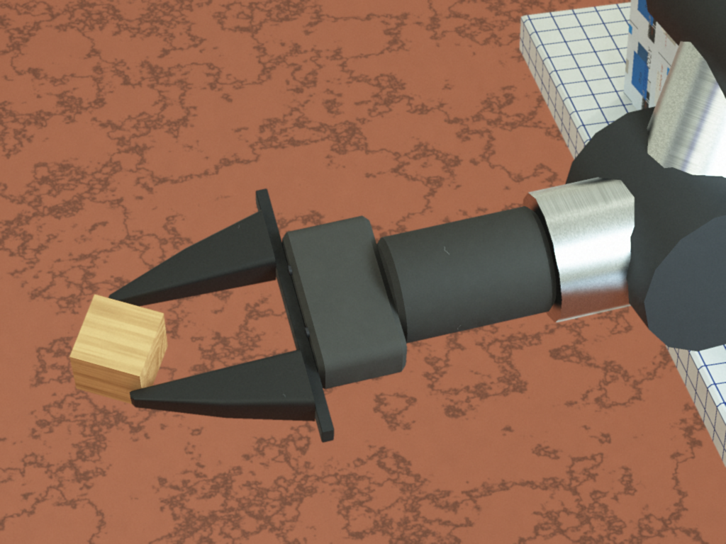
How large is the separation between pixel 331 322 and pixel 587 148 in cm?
15.8

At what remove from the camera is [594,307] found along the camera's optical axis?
1108 millimetres

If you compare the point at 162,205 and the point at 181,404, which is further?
the point at 162,205

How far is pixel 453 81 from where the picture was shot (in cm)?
301.9

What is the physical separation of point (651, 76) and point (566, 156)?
4.710ft

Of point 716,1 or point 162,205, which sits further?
point 162,205

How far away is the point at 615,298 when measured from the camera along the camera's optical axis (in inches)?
43.57

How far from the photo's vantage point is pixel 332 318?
1.086 m

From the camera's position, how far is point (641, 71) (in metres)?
1.470

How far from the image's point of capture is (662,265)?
3.527 ft

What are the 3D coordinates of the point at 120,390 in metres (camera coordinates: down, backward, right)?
(0.056, -1.087, -0.113)

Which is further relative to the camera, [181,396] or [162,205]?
[162,205]

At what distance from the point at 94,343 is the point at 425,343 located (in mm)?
1555

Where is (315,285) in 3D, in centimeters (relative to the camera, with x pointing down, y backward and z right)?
(0.6, -109.4, -2.3)

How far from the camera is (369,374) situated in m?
1.093

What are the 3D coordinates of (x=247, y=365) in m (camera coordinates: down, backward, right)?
(0.043, -1.079, -0.054)

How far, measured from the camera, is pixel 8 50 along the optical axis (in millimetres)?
3080

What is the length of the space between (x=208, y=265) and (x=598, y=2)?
2131 millimetres

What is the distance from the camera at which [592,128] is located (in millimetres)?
1476

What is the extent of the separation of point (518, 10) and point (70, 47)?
60.6 cm

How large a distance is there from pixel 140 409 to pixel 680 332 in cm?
148.5
